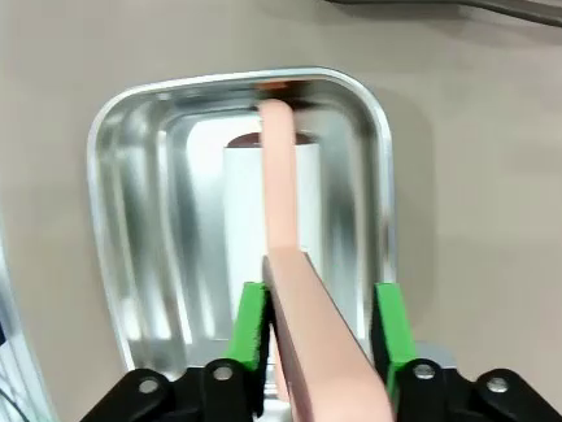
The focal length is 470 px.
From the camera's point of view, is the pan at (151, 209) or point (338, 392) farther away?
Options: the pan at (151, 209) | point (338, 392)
the pan at (151, 209)
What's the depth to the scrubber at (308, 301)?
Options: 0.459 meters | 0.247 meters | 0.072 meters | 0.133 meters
0.133 meters
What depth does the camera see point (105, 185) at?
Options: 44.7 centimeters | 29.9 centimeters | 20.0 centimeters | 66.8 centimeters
20.0 centimeters
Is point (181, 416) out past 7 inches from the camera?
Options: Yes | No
No
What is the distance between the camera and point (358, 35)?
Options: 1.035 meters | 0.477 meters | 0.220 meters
0.220 meters
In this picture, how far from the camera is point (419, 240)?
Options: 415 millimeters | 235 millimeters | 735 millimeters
235 millimeters
